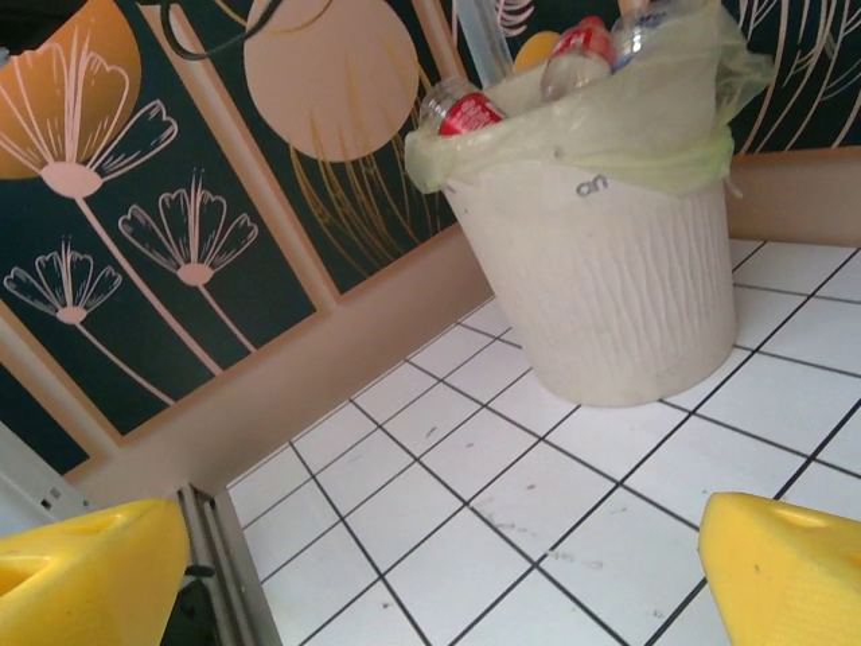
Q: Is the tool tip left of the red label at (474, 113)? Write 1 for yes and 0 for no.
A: 1
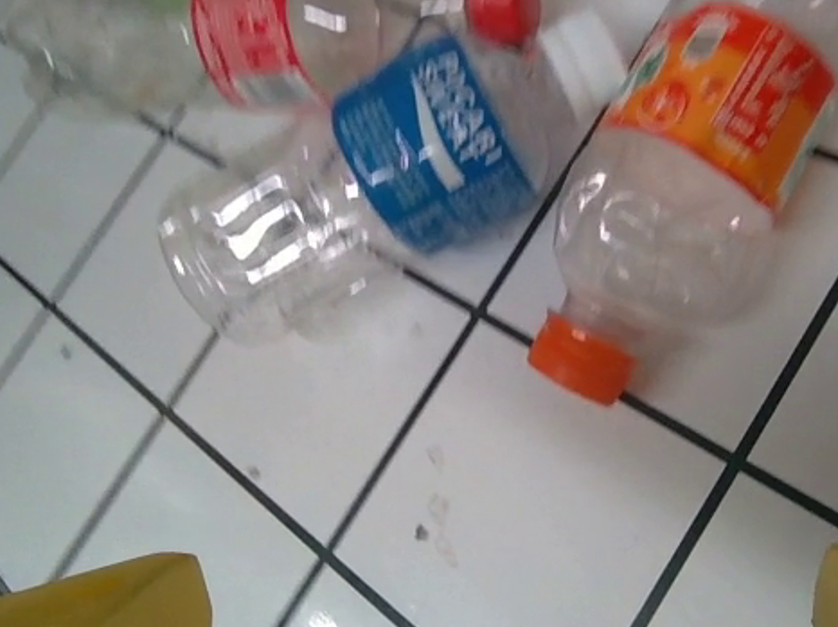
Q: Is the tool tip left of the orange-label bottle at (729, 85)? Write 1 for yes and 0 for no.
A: 1
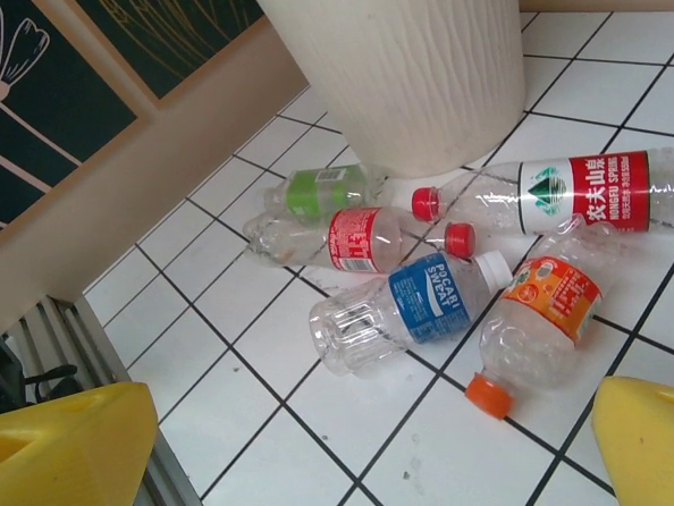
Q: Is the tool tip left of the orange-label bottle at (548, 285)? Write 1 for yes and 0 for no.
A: 1
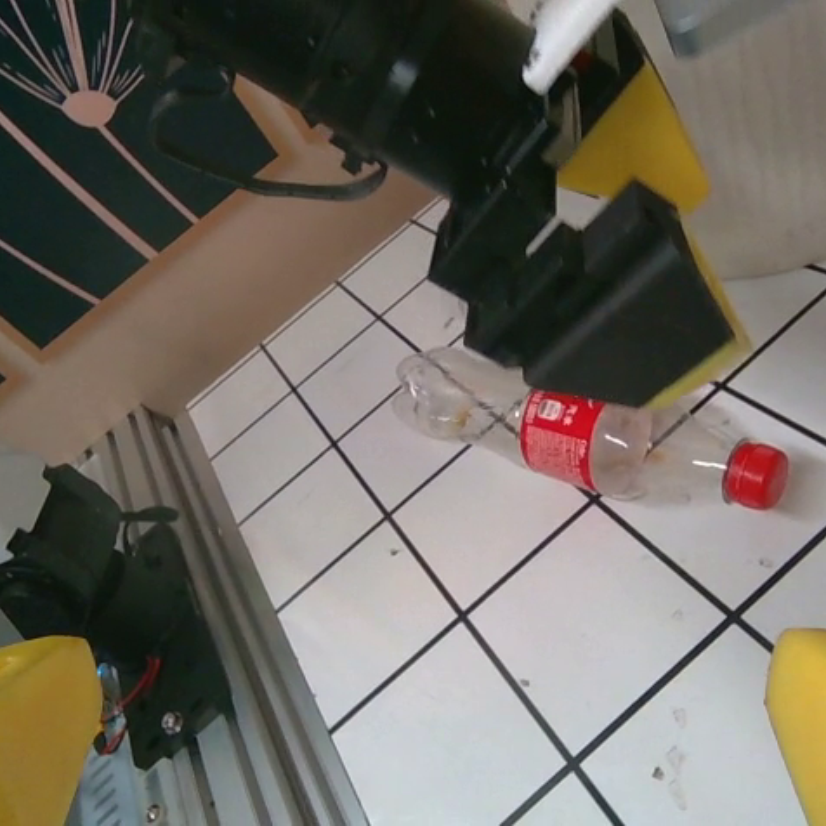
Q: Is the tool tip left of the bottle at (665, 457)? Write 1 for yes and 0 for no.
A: 1
